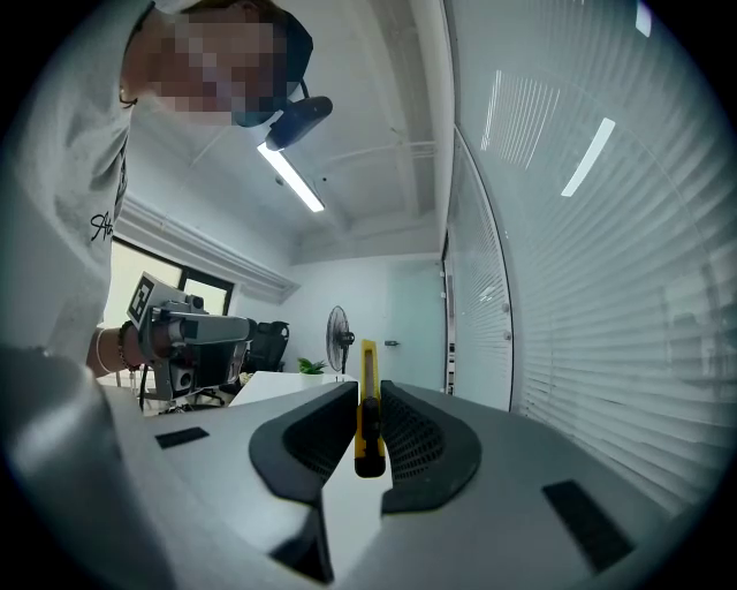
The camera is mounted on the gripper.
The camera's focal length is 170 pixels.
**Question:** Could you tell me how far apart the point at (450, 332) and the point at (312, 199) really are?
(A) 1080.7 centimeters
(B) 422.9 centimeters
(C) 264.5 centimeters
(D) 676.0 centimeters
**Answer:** C

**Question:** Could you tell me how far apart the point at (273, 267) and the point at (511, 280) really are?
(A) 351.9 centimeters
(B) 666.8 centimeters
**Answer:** A

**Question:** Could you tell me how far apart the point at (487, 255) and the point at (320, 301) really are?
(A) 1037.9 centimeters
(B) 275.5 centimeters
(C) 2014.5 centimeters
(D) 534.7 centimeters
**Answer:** B

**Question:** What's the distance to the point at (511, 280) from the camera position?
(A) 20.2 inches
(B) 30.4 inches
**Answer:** A

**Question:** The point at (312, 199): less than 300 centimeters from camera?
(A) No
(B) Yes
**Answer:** B

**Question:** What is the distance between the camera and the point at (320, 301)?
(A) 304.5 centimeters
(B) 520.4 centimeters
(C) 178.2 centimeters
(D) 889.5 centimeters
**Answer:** A

